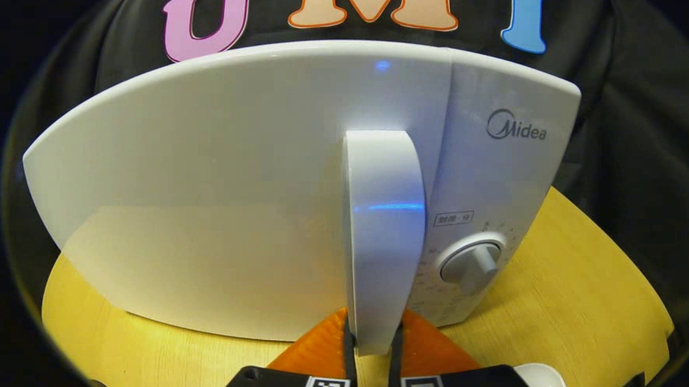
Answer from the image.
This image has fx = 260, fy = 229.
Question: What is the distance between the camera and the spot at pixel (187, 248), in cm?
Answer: 11.4 cm.

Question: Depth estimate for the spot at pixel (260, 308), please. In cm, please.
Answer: 14.7 cm.

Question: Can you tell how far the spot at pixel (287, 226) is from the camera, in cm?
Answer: 10.4 cm.

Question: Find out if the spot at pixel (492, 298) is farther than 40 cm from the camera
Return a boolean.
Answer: False

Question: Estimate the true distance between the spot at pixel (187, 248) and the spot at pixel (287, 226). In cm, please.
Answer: 6.5 cm.

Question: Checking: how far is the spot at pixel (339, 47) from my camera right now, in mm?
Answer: 65 mm.

